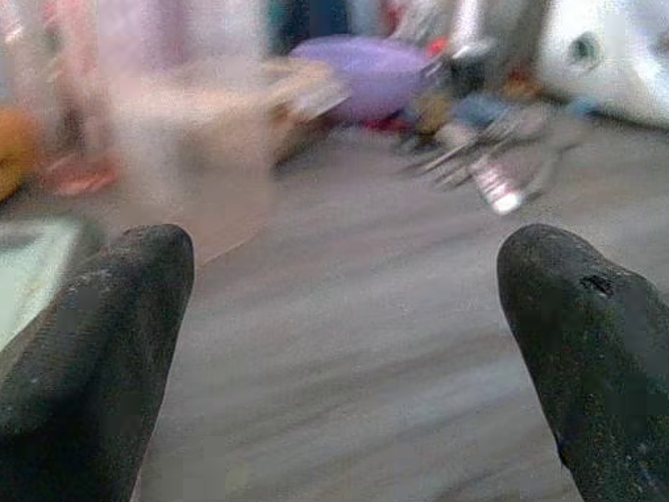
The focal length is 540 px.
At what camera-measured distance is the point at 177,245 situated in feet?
0.309

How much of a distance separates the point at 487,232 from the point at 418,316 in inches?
4.16

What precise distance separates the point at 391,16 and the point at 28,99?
1.392 ft

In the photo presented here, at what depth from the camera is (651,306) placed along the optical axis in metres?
0.070

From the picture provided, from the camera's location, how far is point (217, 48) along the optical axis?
0.259 metres

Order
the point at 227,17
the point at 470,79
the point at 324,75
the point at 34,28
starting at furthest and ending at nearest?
the point at 470,79 > the point at 324,75 > the point at 34,28 > the point at 227,17

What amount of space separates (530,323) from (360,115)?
1.436ft

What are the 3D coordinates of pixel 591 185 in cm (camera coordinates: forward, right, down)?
(41.2, 19.7, -5.1)

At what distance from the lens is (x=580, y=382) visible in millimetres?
76

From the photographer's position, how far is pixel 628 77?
0.495 m

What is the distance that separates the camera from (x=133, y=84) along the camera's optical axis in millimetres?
258

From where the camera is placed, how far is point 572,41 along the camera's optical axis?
1.844ft

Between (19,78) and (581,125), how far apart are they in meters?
0.506

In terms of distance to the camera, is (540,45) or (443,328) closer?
(443,328)

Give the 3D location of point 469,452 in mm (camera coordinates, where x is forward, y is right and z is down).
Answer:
(200, 49, 73)

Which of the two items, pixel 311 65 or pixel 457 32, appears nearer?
pixel 311 65

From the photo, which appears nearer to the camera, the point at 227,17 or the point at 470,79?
the point at 227,17

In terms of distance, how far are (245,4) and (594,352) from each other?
24.6cm

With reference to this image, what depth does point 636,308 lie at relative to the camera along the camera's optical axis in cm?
7.0

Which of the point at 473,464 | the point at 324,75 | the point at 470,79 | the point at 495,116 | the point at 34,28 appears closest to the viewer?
the point at 473,464

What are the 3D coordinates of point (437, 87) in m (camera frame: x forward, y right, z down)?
(0.498, 0.097, -0.154)

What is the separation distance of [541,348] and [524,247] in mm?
19

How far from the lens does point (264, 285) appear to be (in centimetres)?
29.0
